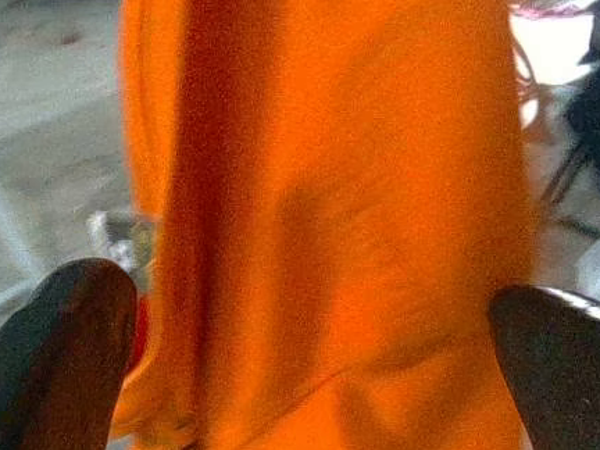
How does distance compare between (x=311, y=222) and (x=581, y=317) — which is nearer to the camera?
(x=581, y=317)

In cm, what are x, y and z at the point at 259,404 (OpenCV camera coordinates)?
(-1.0, 4.3, 13.2)

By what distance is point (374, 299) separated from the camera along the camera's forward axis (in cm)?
10.8

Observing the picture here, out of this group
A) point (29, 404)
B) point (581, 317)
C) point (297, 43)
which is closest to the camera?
point (29, 404)

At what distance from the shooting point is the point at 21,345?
65 millimetres

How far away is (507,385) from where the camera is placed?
0.093 metres

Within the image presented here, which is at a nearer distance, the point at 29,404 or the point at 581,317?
the point at 29,404

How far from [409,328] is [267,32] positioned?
62 millimetres

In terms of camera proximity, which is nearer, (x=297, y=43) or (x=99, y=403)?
(x=99, y=403)

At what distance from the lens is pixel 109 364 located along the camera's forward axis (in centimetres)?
8.2

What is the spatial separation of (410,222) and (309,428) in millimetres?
58

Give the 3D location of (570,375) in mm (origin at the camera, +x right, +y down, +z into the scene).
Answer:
(37, 21, 77)

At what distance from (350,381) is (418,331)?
2.2 centimetres

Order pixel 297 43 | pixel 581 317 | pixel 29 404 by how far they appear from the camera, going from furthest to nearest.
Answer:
pixel 297 43 → pixel 581 317 → pixel 29 404

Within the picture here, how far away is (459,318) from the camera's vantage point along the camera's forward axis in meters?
0.100

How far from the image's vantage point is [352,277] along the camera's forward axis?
10.9 centimetres

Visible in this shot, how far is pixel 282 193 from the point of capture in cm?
11.2

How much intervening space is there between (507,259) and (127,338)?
6.6cm

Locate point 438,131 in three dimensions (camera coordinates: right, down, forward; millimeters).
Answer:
(23, -15, 94)

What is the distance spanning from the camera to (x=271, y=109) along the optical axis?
111mm

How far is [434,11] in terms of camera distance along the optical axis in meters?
0.092
